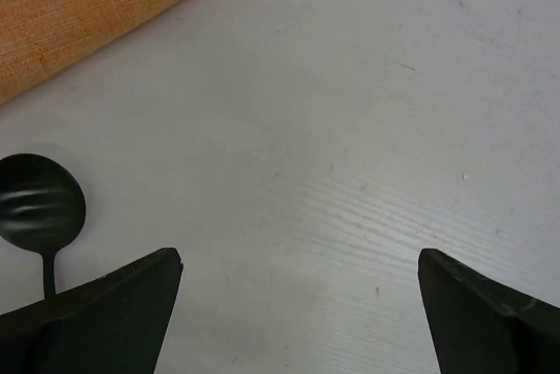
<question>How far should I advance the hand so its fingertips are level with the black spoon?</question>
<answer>5.1 centimeters</answer>
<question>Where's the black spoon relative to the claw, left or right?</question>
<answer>Left</answer>
